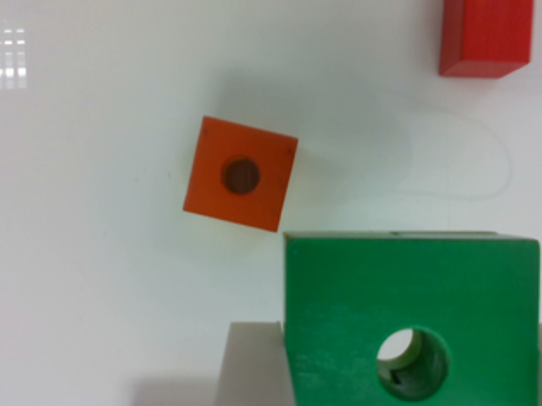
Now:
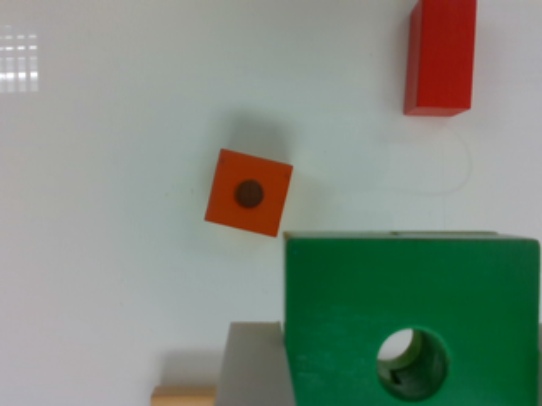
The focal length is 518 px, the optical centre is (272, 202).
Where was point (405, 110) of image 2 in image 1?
[442, 70]
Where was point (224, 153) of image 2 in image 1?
[208, 121]
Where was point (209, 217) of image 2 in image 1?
[189, 206]
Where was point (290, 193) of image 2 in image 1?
[294, 177]
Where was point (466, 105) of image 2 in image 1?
[524, 58]
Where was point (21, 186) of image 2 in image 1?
out of view
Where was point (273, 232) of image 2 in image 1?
[272, 226]
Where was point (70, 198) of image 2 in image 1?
[14, 184]
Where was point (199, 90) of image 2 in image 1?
[177, 45]
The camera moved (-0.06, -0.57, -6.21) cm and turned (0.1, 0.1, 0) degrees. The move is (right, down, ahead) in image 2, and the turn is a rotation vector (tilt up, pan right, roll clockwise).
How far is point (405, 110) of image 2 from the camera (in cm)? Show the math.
In image 1: (442, 70)
Lens distortion: small
Without the rotation = (442, 70) rotated by (-0.1, -0.1, 0) degrees = (441, 71)
Parallax in y = 71 - 110 = -39 px
Pixels from centre = 71 - 202 = -131 px
Depth = (focal length × move down - pixels from centre × move ahead) / parallax = (518 × (-0.57) - (-131) × (-6.21)) / (-39) = (-295.26 - 813.51) / (-39) = -1108.77 / (-39) = 28.4 cm
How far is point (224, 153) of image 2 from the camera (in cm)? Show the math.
In image 1: (208, 121)
Lens distortion: small
Without the rotation = (208, 121) rotated by (-0.1, -0.1, 0) degrees = (207, 122)
Parallax in y = 122 - 153 = -31 px
Pixels from centre = 122 - 202 = -80 px
Depth = (focal length × move down - pixels from centre × move ahead) / parallax = (518 × (-0.57) - (-80) × (-6.21)) / (-31) = (-295.26 - 496.8) / (-31) = -792.06 / (-31) = 25.6 cm
